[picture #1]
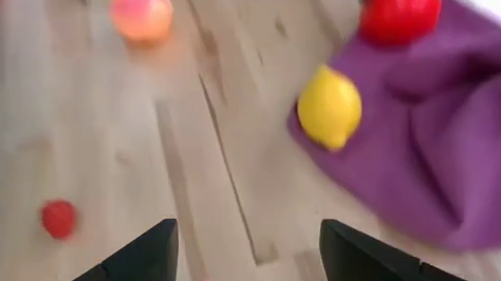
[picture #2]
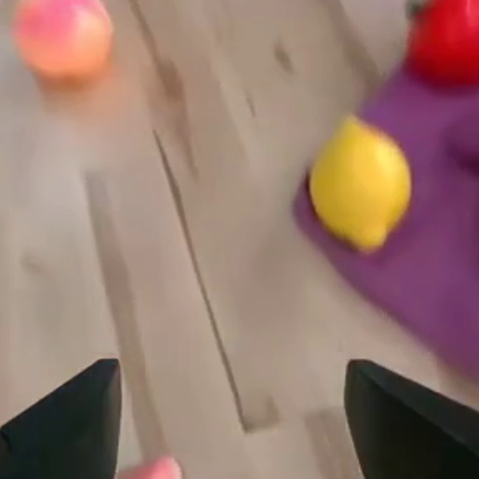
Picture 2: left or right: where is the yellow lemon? Right.
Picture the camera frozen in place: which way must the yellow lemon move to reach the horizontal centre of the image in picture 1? Left.
